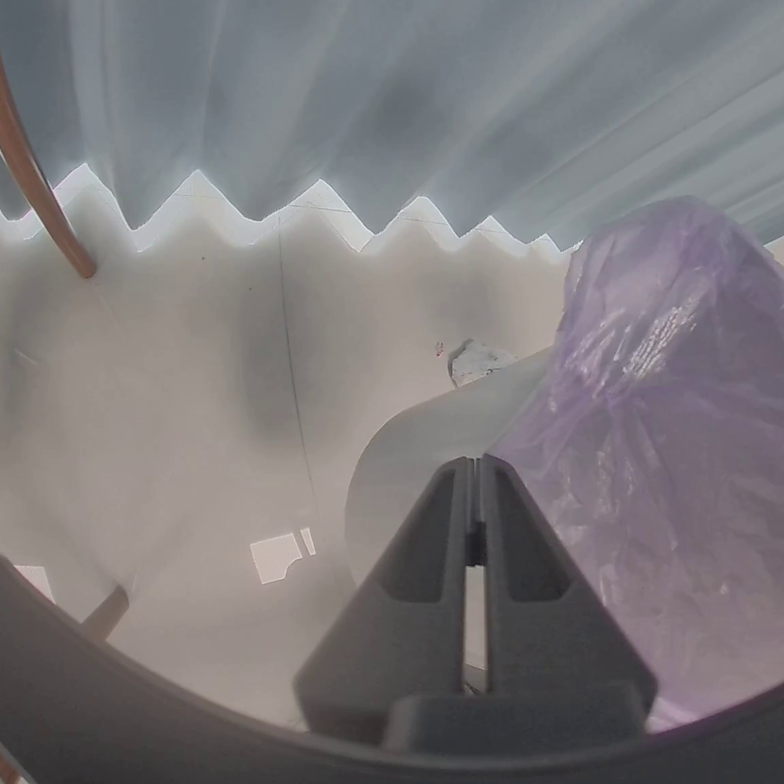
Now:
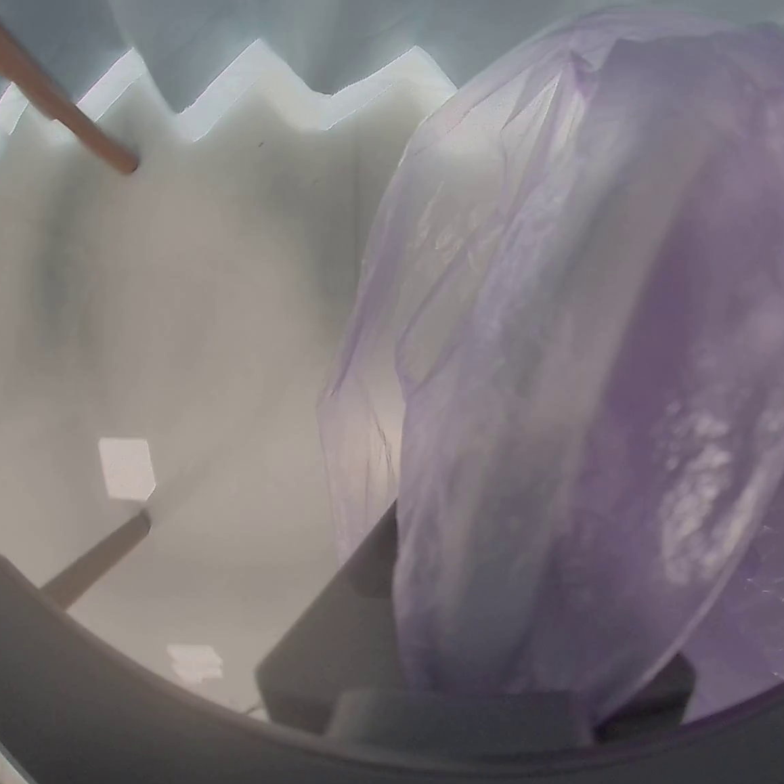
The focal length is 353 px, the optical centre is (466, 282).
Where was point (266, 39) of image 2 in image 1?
[206, 171]
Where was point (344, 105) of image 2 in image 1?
[267, 226]
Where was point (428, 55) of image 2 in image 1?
[329, 187]
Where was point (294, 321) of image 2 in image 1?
[239, 405]
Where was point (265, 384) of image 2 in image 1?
[217, 461]
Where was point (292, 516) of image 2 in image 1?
[250, 583]
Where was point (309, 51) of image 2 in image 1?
[249, 190]
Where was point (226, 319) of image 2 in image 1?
[181, 406]
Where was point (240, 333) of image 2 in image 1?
[193, 418]
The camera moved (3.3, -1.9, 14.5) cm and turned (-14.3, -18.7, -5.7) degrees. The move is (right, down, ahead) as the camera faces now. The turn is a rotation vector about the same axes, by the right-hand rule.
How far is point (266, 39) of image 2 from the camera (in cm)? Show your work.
In image 1: (206, 171)
Lens distortion: too large to triangulate
Depth: about 34.5 cm
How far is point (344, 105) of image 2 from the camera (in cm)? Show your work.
In image 1: (267, 226)
Lens distortion: too large to triangulate
Depth: about 43.1 cm
